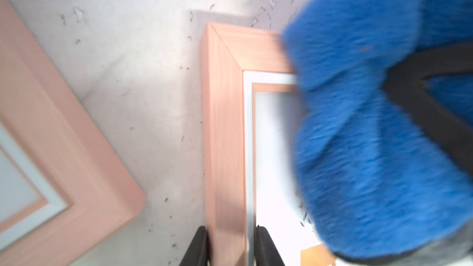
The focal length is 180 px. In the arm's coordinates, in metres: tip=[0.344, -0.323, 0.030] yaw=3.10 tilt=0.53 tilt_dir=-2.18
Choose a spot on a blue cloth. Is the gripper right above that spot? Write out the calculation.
Blue cloth: at (370, 157)
Where the gripper would land: (235, 236)
Error right in the image ≈ 0.047 m
Error up in the image ≈ 0.042 m
Image right, in the arm's axes = (cos(yaw), sin(yaw)) = (cos(3.10), sin(3.10)) = (-0.999, 0.042)
Image up, in the arm's axes = (-sin(yaw), cos(yaw)) = (-0.042, -0.999)
Move = error right × image right + error up × image up = 0.047 × (-0.999, 0.042) + 0.042 × (-0.042, -0.999) = (-0.049, -0.040) m
New position = tip + move = (0.344, -0.323) + (-0.049, -0.040) = (0.295, -0.363) m
Distance to move = √((-0.049)² + (-0.040)²) = 0.063 m
Lined up (within 0.02 m)? 0.063 ≥ 0.02, so no
